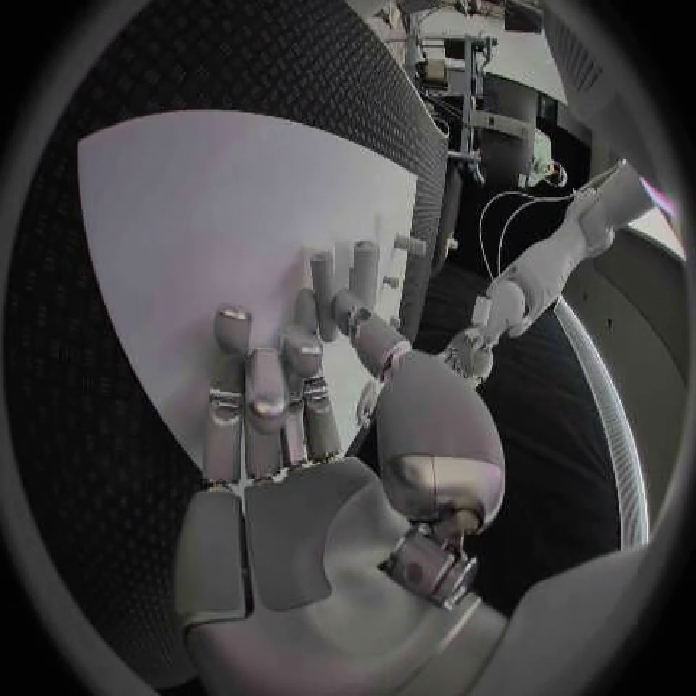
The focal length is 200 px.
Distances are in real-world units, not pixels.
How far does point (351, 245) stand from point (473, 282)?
2100 millimetres

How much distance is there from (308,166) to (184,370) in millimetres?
119

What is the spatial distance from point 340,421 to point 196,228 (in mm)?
262

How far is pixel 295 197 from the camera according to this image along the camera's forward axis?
104mm

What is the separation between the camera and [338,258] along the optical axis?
159 millimetres

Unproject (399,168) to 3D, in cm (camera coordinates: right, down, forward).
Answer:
(7.5, -18.8, 21.0)

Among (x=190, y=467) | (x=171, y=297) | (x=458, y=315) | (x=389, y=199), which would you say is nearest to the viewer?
(x=171, y=297)

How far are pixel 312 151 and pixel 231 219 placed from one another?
0.220ft

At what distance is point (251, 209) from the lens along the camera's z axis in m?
0.084

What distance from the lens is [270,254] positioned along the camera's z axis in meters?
0.103

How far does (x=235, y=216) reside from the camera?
0.078 meters

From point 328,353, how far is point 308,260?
8.3 centimetres

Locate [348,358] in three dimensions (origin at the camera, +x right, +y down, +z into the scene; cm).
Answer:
(0.7, 1.2, 24.5)

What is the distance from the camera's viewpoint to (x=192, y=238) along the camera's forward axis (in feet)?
0.210

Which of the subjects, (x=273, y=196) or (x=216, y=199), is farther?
(x=273, y=196)

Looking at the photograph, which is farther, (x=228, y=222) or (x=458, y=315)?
(x=458, y=315)

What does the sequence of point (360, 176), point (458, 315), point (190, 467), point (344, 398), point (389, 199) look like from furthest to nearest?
point (458, 315) > point (344, 398) > point (389, 199) > point (360, 176) > point (190, 467)

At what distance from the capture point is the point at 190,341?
0.076 metres

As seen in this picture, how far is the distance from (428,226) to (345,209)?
0.409m

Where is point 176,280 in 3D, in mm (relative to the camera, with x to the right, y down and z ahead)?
(-71, -23, 63)

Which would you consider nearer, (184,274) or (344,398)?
(184,274)

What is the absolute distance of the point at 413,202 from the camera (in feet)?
0.959

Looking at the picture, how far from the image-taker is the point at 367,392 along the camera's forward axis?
1.116ft
